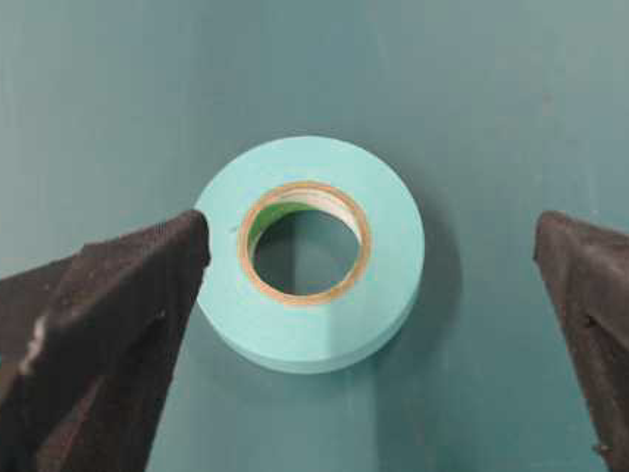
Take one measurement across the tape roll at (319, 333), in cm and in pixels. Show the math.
True size ~ 5.5 cm
Opposite edges: (307, 137), (314, 372)
Size in the image = sqrt((314 - 307)**2 + (372 - 137)**2) = 235 px
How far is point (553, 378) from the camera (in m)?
0.210
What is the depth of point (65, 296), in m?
0.107
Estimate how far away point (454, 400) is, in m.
0.208
